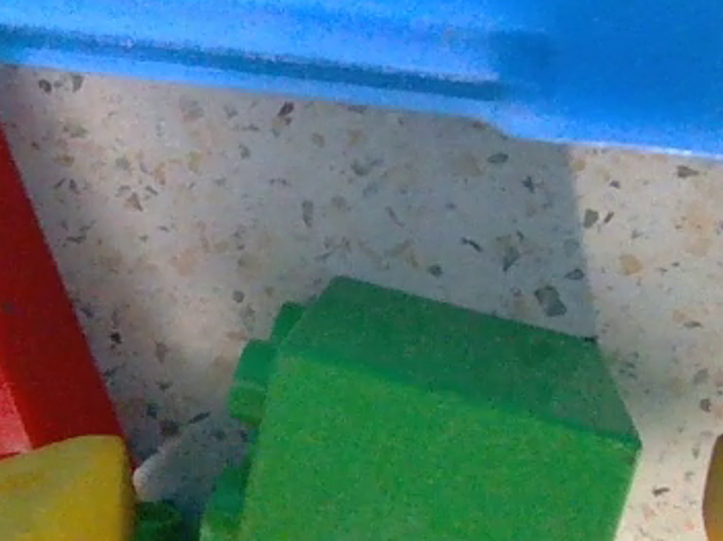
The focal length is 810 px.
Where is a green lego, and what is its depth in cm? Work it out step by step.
Pixel: (419, 515)
Opposite edges: (259, 443), (614, 534)
Span in pixels = √((614 - 259)² + (534 - 443)²) = 366 px
Physical span ≈ 3.8 cm
Depth = focal length · physical span / span in pixels = 810 · 3.8 / 366 = 8.4 cm
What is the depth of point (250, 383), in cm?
9.0
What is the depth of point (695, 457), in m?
0.112
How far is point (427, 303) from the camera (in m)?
0.110
